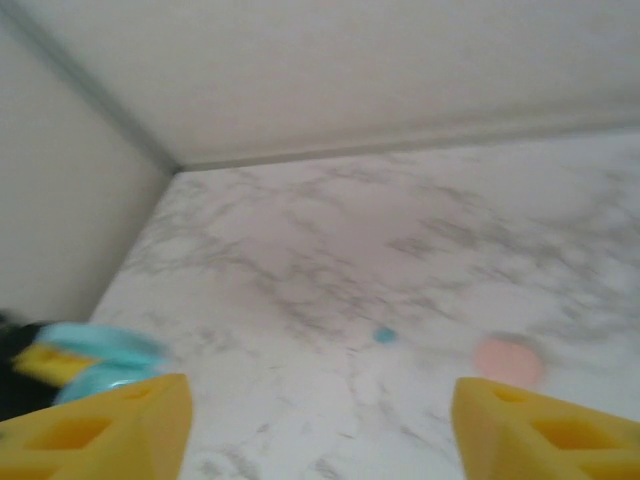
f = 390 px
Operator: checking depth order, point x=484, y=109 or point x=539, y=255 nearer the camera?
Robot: Closer: point x=539, y=255
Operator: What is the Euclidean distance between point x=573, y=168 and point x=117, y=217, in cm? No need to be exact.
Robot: I'd say 84 cm.
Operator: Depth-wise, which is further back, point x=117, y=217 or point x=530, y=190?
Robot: That's point x=117, y=217.
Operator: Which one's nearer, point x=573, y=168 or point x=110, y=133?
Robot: Closer: point x=573, y=168
